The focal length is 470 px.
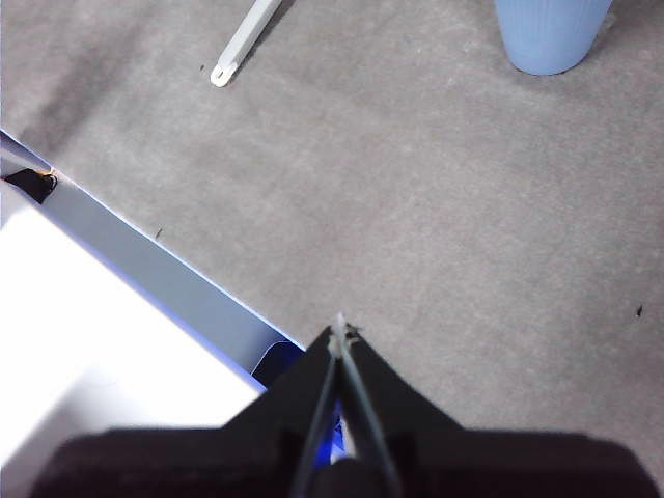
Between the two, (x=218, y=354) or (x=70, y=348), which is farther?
(x=70, y=348)

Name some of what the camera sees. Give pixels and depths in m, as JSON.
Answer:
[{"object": "cup", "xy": [550, 30], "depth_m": 0.256}]

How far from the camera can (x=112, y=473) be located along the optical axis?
0.05m

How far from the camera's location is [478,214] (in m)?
0.31

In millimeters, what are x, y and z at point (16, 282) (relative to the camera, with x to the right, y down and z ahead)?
(-299, 33, 433)

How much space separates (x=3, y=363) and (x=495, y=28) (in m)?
0.49

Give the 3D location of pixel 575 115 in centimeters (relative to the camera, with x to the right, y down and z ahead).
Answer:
(15.5, -8.7, 31.0)

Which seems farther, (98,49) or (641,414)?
(98,49)

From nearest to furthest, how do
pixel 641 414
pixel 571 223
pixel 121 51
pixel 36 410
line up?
1. pixel 641 414
2. pixel 571 223
3. pixel 36 410
4. pixel 121 51

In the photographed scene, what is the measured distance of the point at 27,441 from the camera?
38.6 cm

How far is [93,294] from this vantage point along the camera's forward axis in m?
0.40

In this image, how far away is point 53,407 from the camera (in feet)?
1.26

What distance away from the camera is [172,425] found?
34.7cm

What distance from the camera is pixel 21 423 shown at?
39.2 cm

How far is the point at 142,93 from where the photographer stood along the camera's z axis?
44.3 cm

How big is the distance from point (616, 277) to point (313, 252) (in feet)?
0.64

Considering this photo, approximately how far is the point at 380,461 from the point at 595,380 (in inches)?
9.35

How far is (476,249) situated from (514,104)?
0.11 metres
